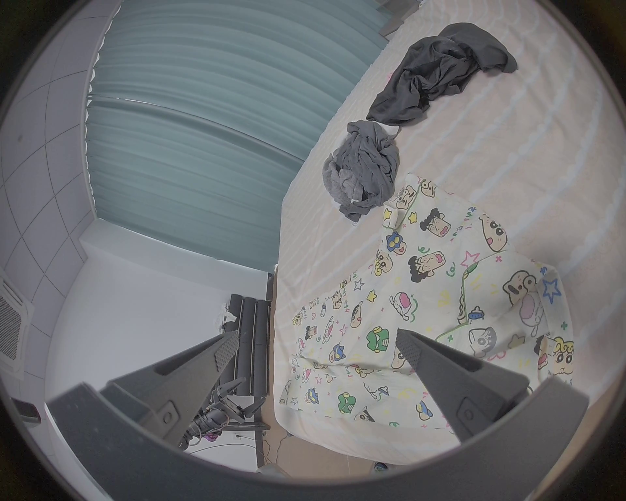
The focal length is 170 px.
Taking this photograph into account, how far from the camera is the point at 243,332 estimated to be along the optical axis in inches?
70.67

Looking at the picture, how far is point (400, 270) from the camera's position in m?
0.269

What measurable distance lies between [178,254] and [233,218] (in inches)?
38.24

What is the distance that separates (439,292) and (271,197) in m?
1.705

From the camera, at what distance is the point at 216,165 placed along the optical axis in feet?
4.340

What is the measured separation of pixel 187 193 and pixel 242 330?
1652 millimetres

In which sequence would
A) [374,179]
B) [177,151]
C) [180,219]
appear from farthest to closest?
[180,219]
[177,151]
[374,179]

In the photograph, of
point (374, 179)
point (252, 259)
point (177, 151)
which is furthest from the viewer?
point (252, 259)

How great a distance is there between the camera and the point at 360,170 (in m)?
0.357

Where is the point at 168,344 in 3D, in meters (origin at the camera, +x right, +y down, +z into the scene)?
(-1.606, 1.038, 1.366)

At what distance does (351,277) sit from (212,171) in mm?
1642

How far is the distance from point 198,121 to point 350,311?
167.3 centimetres

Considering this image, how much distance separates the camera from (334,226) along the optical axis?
529 millimetres

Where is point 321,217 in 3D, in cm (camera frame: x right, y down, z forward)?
(3.3, -12.8, 63.2)

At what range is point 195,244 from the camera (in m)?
1.928

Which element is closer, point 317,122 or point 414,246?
point 414,246

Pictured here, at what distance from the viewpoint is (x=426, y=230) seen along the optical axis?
245mm

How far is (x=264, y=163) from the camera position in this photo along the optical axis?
4.560ft

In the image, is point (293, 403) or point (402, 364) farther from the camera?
point (293, 403)

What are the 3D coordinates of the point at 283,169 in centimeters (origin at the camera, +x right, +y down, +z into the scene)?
(-27.0, -74.4, 144.9)

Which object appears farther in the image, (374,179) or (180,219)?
(180,219)

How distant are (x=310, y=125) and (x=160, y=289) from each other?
2368 millimetres

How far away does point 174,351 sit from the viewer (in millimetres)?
1374
